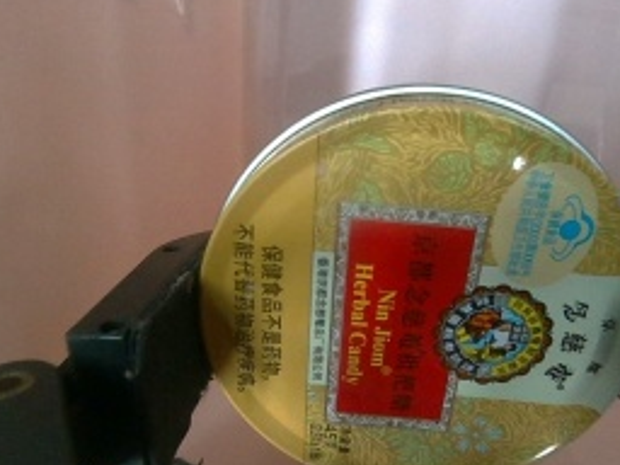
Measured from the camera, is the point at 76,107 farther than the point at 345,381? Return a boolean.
True
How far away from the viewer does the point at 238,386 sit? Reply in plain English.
Depth: 9.0 centimetres.
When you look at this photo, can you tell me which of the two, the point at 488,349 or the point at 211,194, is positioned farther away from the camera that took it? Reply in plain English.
It would be the point at 211,194.
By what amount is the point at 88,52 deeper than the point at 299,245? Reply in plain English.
Just about 9.5 centimetres.
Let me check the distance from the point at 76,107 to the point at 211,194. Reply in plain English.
About 5.2 centimetres, straight-line.
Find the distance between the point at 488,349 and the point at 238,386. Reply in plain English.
That's roughly 4.2 centimetres.
